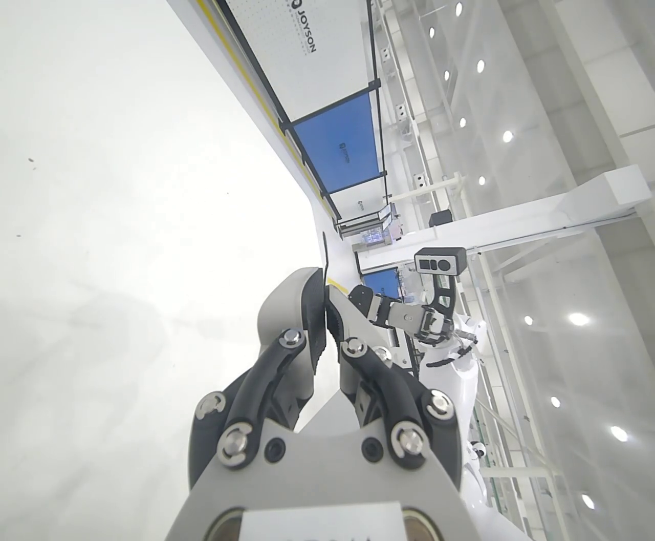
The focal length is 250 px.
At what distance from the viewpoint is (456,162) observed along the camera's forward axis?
13.549 feet

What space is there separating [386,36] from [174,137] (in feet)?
17.360

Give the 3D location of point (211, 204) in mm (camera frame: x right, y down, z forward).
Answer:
(-141, -103, 310)

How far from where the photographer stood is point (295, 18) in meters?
1.559

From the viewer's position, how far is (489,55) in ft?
9.395

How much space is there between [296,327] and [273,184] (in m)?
0.500

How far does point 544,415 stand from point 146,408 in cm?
518.9

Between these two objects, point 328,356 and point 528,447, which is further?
point 528,447

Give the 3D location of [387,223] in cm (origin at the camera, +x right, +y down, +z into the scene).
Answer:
(109.2, -94.7, 379.4)

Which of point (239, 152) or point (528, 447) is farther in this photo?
point (528, 447)

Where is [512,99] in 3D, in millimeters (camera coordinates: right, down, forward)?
(2357, -2242, 2741)

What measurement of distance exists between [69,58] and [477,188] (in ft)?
15.670

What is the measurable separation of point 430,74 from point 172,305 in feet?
18.775

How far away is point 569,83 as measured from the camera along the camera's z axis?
2050 mm

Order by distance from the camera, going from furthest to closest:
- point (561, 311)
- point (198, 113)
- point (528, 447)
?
point (528, 447), point (561, 311), point (198, 113)

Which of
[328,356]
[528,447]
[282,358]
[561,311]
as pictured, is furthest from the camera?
[528,447]

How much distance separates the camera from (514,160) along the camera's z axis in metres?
2.979

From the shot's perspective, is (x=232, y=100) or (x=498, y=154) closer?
(x=232, y=100)

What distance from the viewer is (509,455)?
154.20 inches

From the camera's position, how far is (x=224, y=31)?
160.7 centimetres

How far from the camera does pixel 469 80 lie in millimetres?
3366

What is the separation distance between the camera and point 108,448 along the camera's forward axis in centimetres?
14.8

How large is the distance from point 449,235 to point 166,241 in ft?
10.742
